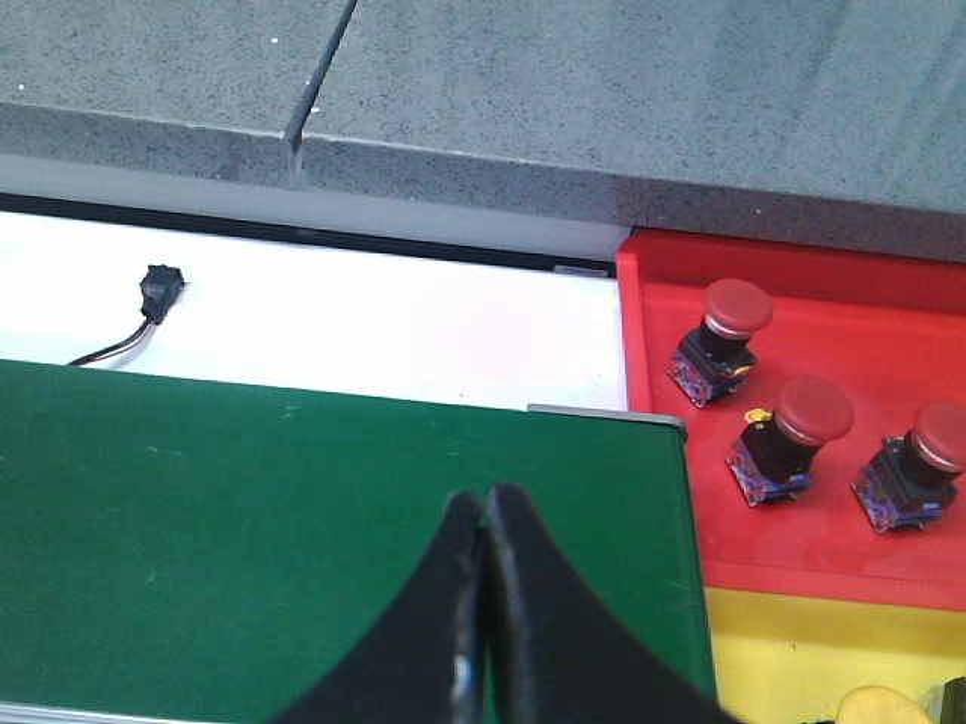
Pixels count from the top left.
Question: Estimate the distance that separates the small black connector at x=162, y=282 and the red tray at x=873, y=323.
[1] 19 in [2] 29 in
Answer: 1

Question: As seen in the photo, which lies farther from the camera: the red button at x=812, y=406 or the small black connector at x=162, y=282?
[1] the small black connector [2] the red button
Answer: 1

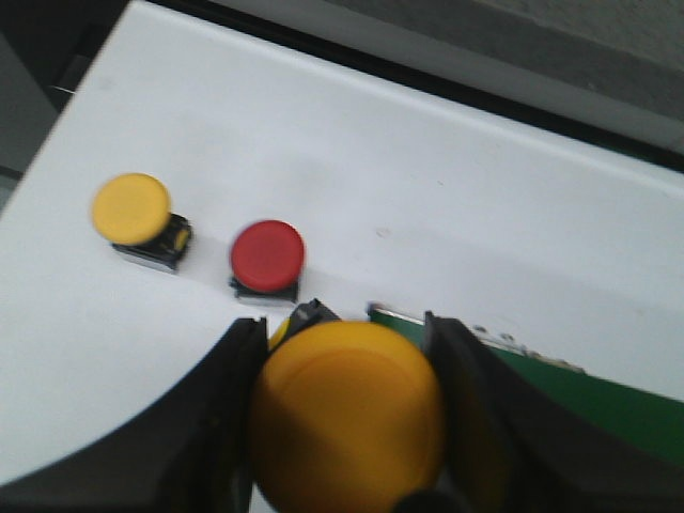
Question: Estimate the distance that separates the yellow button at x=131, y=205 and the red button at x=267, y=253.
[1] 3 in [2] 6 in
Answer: 1

